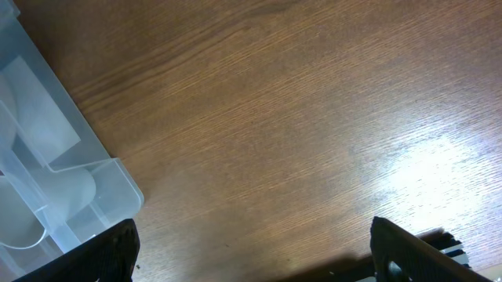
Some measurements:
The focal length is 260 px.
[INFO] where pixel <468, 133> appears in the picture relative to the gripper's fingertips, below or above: above
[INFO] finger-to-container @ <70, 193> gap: 0.268 meters
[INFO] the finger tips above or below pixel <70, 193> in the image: below
